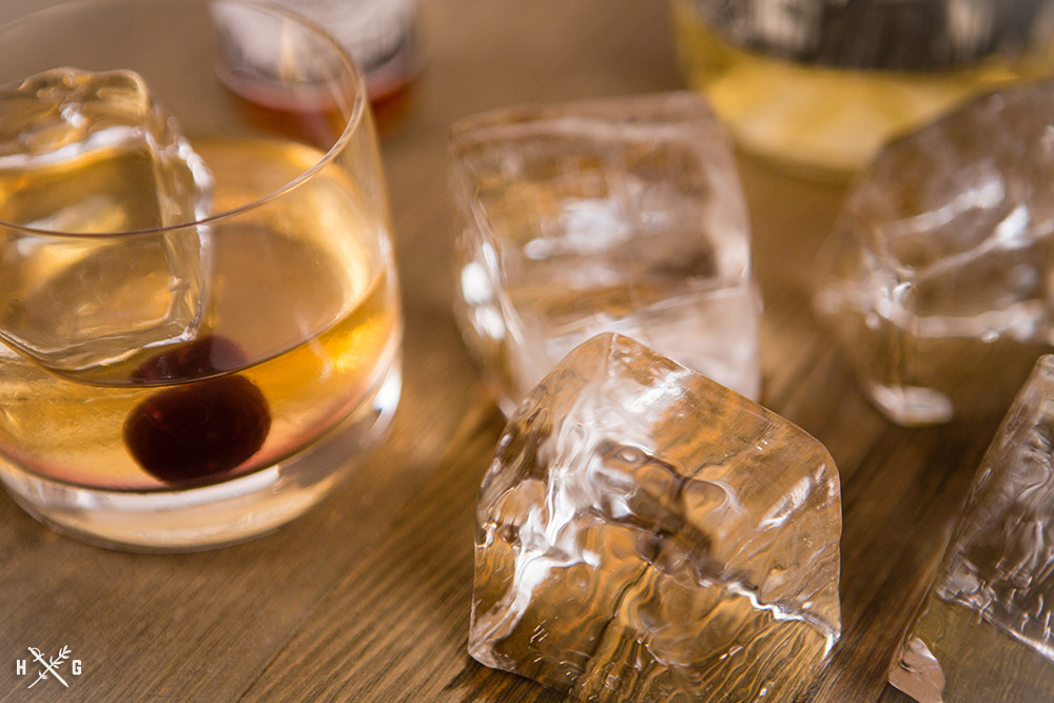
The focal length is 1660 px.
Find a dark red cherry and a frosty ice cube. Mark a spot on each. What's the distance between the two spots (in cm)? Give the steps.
Dark red cherry: pixel (198, 429), depth ≈ 24.0 cm
Frosty ice cube: pixel (603, 238), depth ≈ 27.9 cm
Difference in the image plane ≈ 6.7 cm
Depth difference = 27.9 − 24.0 = 3.9 cm
Total distance = √(difference in the image plane² + depth difference²) = √(6.7² + 3.9²) = 7.8 cm
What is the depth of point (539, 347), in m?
0.268
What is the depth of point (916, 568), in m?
0.259
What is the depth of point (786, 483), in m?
0.229
